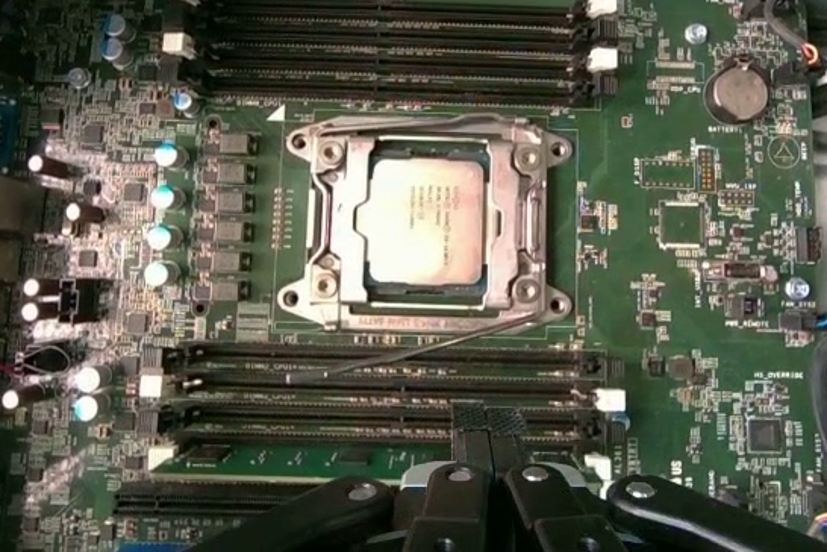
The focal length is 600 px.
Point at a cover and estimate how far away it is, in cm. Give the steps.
Pixel: (530, 225)
Edges: (310, 222), (546, 225)
Size in the image = sqrt((546 - 310)^2 + (225 - 222)^2) = 236 px
Actual size: about 8.3 cm
Depth = focal length * actual size / size in the image = 600 * 8.3 / 236 = 21.1 cm
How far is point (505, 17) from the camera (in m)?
0.221
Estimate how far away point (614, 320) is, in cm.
21.3
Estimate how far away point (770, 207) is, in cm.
22.0
